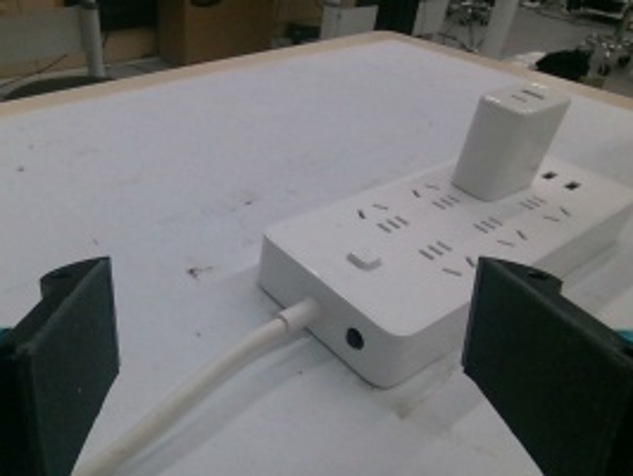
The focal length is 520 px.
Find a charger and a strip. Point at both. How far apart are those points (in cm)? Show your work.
Charger: pixel (508, 141), depth ≈ 25.6 cm
Strip: pixel (441, 243), depth ≈ 23.9 cm
Offset in the image plane ≈ 6.6 cm
Depth offset = 25.6 − 23.9 = 1.7 cm
Total distance = √(offset in the image plane² + depth offset²) = √(6.6² + 1.7²) = 6.8 cm
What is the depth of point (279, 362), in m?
0.213
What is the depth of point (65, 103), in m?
0.426
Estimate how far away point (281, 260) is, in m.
0.227
